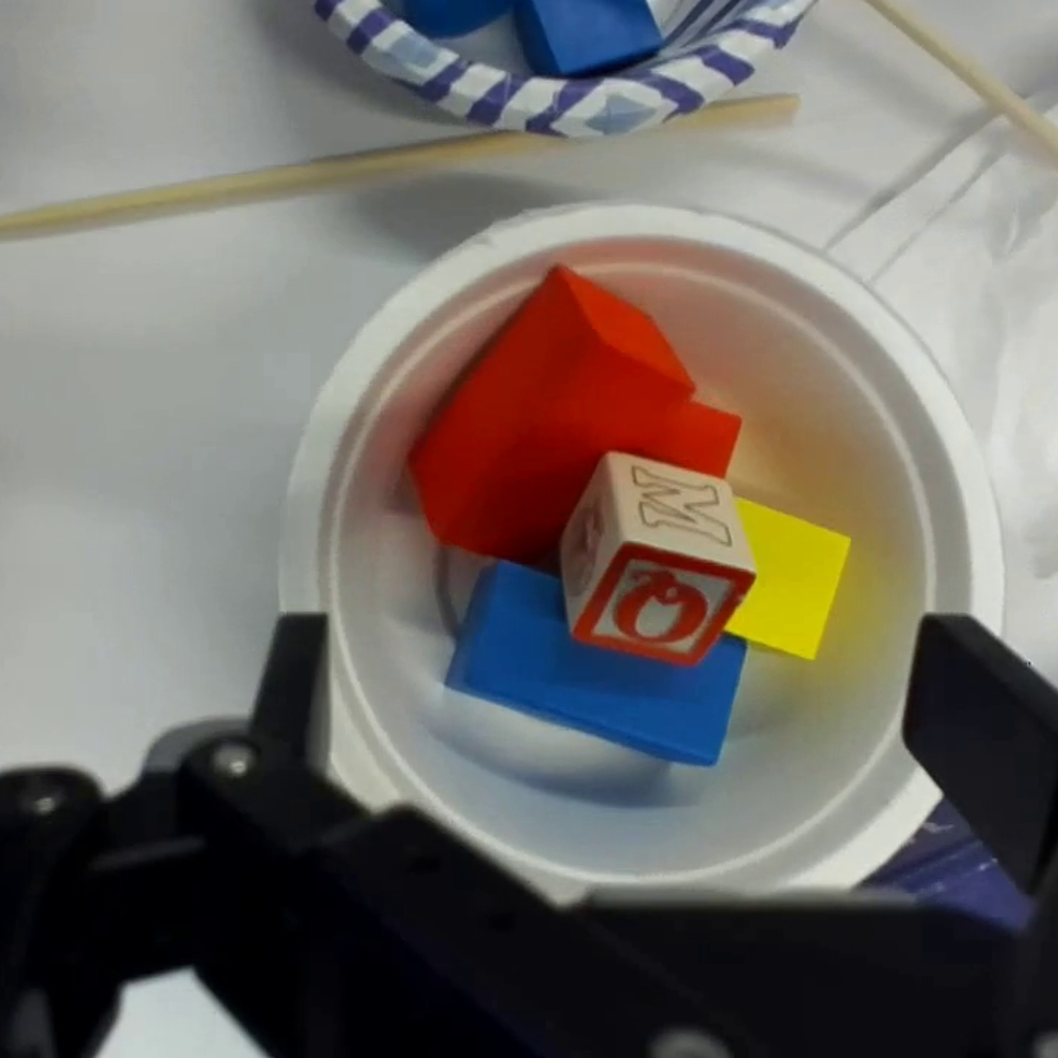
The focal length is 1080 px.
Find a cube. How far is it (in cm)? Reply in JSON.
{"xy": [657, 556], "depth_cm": 21.4}
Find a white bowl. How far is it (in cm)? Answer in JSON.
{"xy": [313, 515], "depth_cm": 21.4}
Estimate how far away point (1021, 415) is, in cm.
29.7
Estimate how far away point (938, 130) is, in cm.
30.3
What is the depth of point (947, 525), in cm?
24.7
